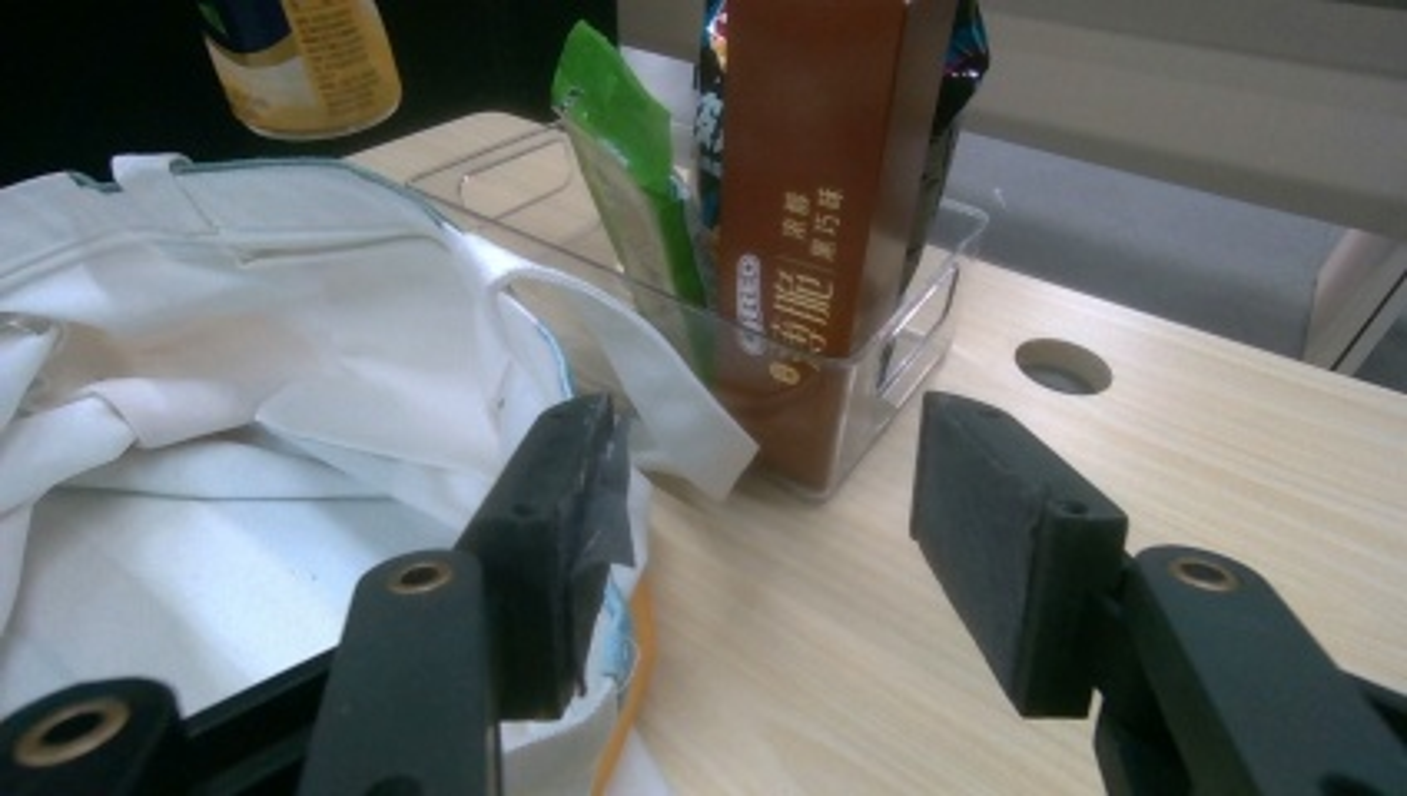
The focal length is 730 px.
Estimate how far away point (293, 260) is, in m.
0.28
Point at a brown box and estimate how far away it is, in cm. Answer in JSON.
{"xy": [834, 58], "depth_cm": 20.0}
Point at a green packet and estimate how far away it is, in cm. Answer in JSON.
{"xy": [608, 107], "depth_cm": 27.4}
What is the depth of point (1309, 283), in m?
1.73
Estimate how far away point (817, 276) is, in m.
0.24
